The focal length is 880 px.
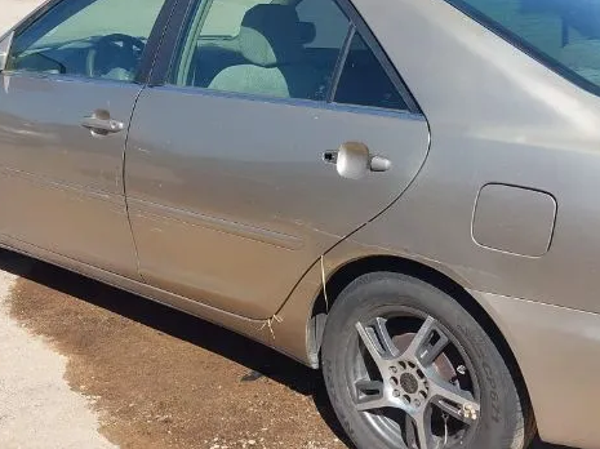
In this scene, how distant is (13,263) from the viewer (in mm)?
4963

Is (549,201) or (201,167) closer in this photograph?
(549,201)

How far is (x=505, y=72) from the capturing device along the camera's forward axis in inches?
99.2

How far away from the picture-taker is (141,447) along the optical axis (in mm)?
3181

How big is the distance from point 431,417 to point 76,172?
1.78 meters

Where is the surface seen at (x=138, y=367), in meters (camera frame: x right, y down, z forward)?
(-0.68, 0.60, 3.76)

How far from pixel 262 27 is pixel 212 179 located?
27.6 inches

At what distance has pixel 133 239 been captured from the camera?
3510 millimetres

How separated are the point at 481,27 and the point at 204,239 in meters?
1.25

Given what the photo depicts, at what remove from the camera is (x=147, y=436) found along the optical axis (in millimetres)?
3244

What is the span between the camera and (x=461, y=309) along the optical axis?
256 centimetres

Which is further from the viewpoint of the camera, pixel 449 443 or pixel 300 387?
pixel 300 387

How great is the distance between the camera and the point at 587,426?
7.94 feet

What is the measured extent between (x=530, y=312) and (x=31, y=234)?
2505 mm

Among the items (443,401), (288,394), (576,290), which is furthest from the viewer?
(288,394)

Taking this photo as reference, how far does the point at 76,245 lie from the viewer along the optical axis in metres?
3.82

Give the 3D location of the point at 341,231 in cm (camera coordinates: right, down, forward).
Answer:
(13, 2, 277)

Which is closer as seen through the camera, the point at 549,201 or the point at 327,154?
the point at 549,201

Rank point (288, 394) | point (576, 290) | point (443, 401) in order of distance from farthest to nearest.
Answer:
point (288, 394)
point (443, 401)
point (576, 290)

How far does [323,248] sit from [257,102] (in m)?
0.60

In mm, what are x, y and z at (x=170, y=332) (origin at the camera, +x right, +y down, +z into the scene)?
(-597, 499, 4095)

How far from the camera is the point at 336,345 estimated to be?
9.70ft

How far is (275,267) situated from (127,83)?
106 cm
